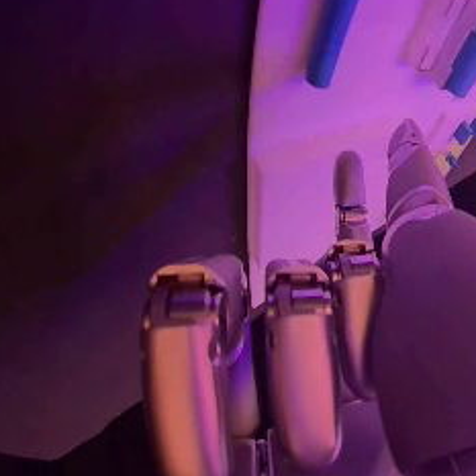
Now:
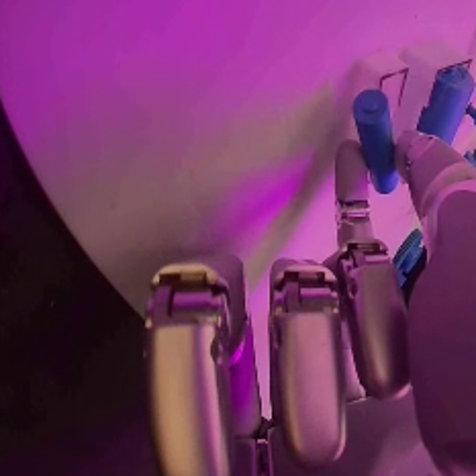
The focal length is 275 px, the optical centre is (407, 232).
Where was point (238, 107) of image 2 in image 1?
out of view
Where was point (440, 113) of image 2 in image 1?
out of view
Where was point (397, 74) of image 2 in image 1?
out of view
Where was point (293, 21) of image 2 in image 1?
out of view
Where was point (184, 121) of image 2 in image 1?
out of view
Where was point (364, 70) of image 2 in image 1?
out of view
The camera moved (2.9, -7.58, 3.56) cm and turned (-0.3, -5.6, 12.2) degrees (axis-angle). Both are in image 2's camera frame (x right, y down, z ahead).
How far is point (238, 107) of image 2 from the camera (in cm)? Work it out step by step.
Same point in image 1: out of view, so can't triangulate
Depth ≈ 7.3 cm
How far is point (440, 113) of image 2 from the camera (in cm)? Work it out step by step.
Same point in image 1: out of view, so can't triangulate
Depth ≈ 13.8 cm
